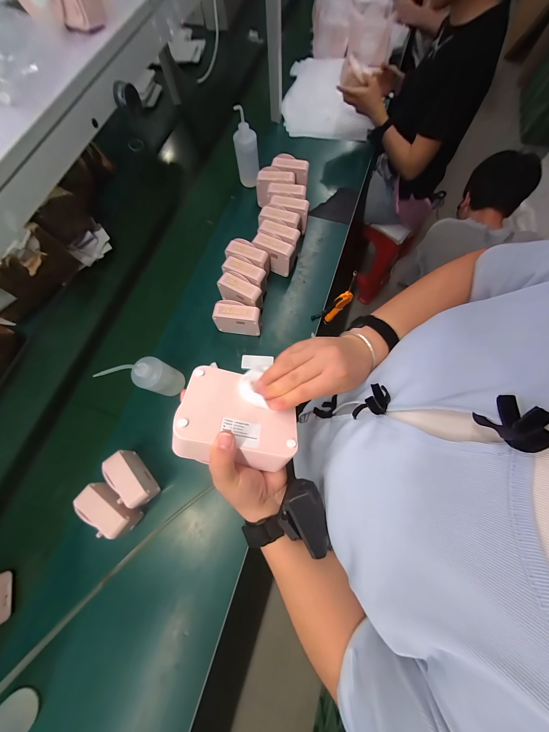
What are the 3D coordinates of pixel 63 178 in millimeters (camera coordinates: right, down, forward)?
(-696, -616, 773)

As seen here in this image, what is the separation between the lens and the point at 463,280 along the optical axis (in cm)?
31.7

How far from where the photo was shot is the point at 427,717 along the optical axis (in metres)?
0.15

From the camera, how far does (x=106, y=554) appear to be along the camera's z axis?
539 mm

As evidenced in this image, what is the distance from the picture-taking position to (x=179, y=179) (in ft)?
3.40

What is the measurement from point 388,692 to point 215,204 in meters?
1.18

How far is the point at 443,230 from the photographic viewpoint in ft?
2.72

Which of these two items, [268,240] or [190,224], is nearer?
[268,240]

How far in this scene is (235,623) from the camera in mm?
1216

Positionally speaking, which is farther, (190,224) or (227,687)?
(227,687)

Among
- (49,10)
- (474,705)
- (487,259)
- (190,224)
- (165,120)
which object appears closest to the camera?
(474,705)

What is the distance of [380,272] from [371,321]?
4.130 ft

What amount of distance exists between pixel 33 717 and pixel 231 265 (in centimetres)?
104.4

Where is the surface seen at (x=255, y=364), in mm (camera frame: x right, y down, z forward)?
(-55, -5, 666)

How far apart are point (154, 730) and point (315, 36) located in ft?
7.82

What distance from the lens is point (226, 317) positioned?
625 mm

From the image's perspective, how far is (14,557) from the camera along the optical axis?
0.57 metres

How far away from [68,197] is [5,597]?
108.1 centimetres

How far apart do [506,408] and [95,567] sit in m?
0.79

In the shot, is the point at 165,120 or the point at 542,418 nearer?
the point at 542,418

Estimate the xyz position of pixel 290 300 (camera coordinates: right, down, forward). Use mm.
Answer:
(51, -205, 735)

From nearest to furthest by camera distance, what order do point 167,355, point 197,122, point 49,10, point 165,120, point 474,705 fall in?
point 474,705 < point 49,10 < point 167,355 < point 197,122 < point 165,120

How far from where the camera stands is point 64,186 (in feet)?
2.57
